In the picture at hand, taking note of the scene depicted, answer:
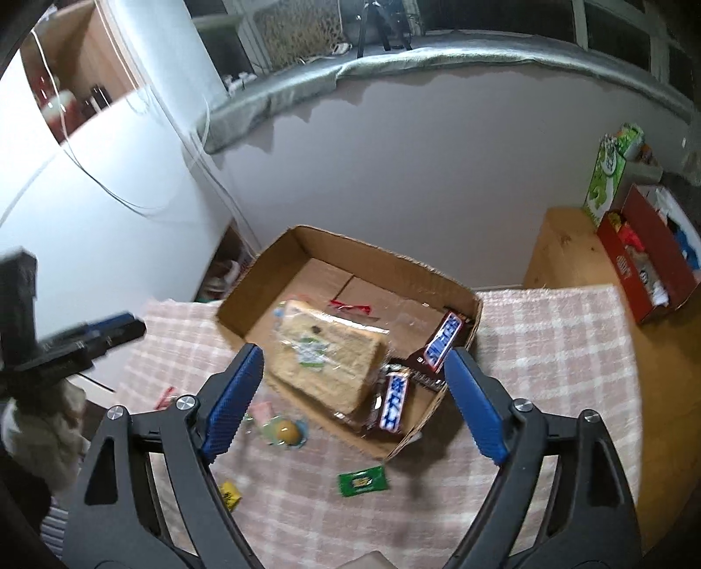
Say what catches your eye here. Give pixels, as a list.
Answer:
- red box (644,267)
- green carton (606,173)

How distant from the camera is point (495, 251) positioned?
31.63 inches

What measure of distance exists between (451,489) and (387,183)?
2.118ft

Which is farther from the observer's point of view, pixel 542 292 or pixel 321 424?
pixel 542 292

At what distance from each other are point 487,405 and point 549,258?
2.596 ft

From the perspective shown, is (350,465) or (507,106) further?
(507,106)

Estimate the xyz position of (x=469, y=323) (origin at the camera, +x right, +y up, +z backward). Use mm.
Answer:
(115, -46, -244)

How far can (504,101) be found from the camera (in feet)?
1.387

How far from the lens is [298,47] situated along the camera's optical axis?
2.691 feet

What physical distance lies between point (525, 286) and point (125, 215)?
1240 mm

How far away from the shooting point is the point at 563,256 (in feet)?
1.813

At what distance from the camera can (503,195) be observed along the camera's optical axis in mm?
625

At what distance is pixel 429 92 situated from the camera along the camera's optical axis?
0.448 m

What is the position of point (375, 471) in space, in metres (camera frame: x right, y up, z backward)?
(0.021, -0.181, -0.202)

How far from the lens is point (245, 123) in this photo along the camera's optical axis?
1.748 ft

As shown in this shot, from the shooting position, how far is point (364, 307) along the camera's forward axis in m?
0.288

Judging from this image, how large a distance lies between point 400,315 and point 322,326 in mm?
94

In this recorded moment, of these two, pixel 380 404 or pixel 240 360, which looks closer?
pixel 240 360
